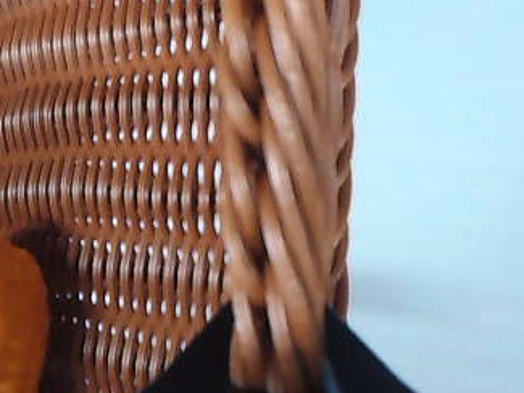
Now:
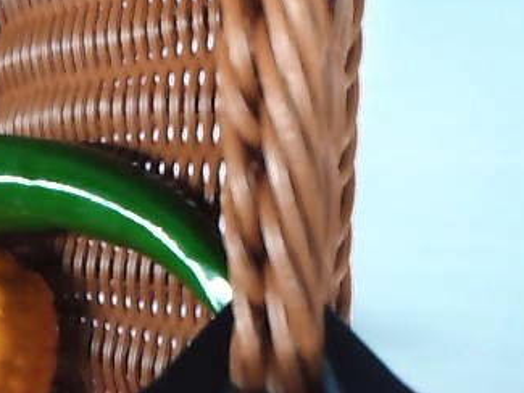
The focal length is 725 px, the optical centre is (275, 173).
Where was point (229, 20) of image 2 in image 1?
moved
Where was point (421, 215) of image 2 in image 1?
[461, 85]
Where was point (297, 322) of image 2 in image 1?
moved
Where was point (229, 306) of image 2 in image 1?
moved
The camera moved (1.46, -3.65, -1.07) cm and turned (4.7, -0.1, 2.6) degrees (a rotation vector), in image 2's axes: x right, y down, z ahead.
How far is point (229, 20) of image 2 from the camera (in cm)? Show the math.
Match in image 1: it moved, so can't triangulate
Estimated depth ≈ 10.1 cm
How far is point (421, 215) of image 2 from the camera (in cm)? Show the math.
Match in image 1: (461, 85)
Lens distortion: small
Corrected for the turn = (461, 85) rotated by (-4.7, 0.1, -2.6) degrees = (458, 137)
Disparity in y = 137 − 215 = -78 px
Pixels from centre = 137 − 173 = -36 px
Depth = (focal length × move down − pixels from centre × move ahead) ÷ disparity = (725 × (-3.65) − (-36) × (-1.07)) ÷ (-78) = (-2646.25 − 38.52) ÷ (-78) = -2684.77 ÷ (-78) = 34.4 cm
